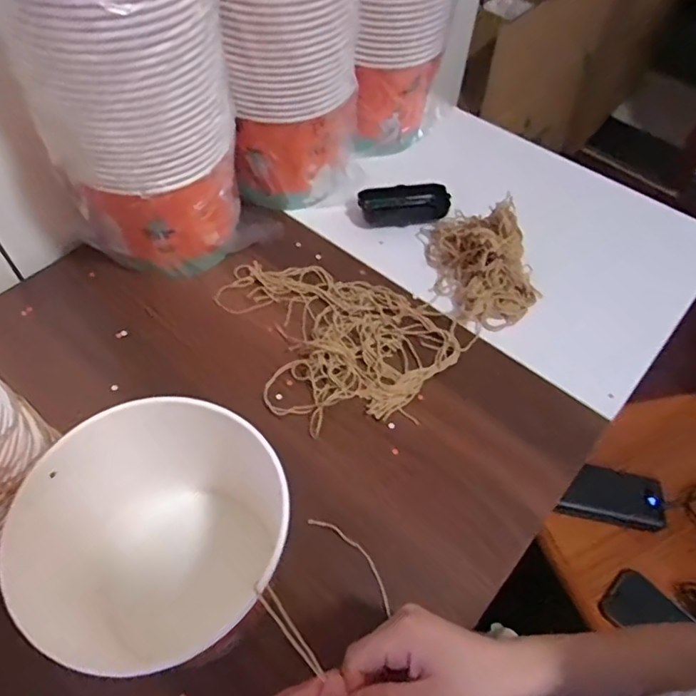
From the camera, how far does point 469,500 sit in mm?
488

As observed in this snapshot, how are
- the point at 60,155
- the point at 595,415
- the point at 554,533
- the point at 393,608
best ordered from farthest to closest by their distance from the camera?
1. the point at 554,533
2. the point at 595,415
3. the point at 60,155
4. the point at 393,608

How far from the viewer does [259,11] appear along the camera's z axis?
495 mm

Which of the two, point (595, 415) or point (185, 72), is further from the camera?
point (595, 415)

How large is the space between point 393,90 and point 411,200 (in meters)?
0.14

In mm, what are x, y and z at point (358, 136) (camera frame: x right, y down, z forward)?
(14, -276, 725)

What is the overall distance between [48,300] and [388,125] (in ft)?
1.53

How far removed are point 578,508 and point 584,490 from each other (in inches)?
1.01

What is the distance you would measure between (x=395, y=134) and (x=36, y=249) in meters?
0.47

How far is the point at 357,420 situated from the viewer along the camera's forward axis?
1.733 feet

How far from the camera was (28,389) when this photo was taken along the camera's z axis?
0.54m

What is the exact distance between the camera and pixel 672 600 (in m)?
0.73

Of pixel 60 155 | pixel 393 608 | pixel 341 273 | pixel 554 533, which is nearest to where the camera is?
pixel 393 608

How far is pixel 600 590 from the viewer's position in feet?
2.40

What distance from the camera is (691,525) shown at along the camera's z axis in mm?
790

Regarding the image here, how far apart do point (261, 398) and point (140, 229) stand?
8.37 inches

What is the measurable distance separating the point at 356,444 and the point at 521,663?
0.22 meters

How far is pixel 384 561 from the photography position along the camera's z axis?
1.492 ft

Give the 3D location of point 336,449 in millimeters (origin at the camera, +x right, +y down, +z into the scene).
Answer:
(-10, 94, 511)

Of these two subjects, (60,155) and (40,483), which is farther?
(60,155)

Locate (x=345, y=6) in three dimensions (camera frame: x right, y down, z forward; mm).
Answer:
(-2, -320, 521)

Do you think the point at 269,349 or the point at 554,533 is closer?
the point at 269,349

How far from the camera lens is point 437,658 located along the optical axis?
33.4 centimetres
